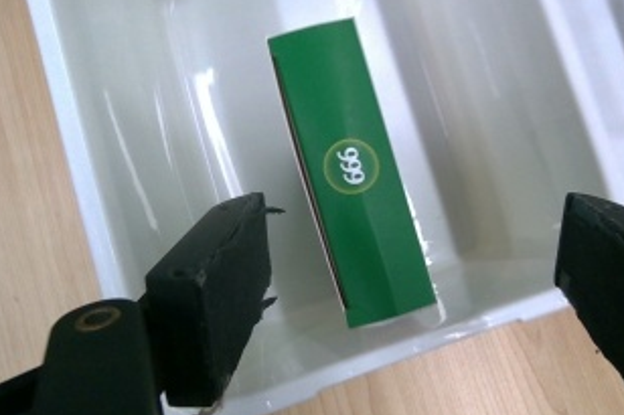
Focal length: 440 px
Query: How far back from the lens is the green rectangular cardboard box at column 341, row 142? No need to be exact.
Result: Around 5 in.
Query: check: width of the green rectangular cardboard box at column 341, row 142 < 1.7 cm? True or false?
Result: False.
